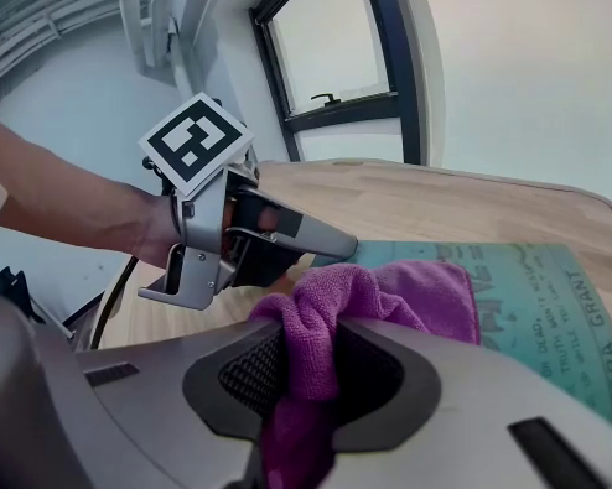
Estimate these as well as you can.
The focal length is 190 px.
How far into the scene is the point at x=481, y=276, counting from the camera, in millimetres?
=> 109 mm.
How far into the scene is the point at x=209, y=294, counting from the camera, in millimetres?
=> 132 mm.
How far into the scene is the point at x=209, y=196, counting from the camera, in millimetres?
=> 106 mm.
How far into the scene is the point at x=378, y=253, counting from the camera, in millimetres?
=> 164 mm.
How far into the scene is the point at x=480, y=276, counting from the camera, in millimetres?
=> 109 mm.
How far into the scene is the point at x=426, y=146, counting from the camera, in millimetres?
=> 612 mm.
